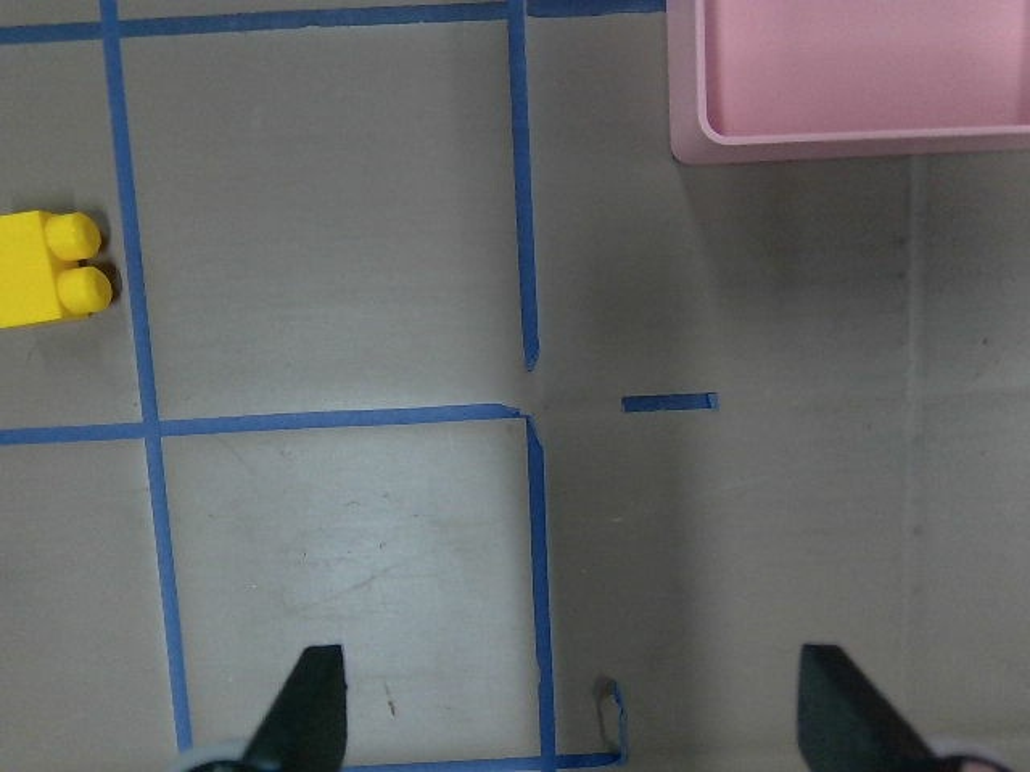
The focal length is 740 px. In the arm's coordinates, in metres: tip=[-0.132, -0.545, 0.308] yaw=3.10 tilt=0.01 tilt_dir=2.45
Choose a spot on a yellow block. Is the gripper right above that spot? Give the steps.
Yellow block: at (44, 282)
Spot straight below the gripper: (534, 423)
Offset right in the image ≈ -0.283 m
Offset up in the image ≈ 0.091 m
Image right, in the arm's axes = (cos(yaw), sin(yaw)) = (cos(3.10), sin(3.10)) = (-0.999, 0.042)
Image up, in the arm's axes = (-sin(yaw), cos(yaw)) = (-0.042, -0.999)
Move = offset right * image right + offset up * image up = -0.283 * (-0.999, 0.042) + 0.091 * (-0.042, -0.999) = (0.279, -0.103) m
Target = tip + move = (-0.132, -0.545) + (0.279, -0.103) = (0.147, -0.648) m
Distance to move = sqrt(0.279^2 + (-0.103)^2) = 0.297 m
Lined up (within 0.02 m)? 0.297 >= 0.02, so no
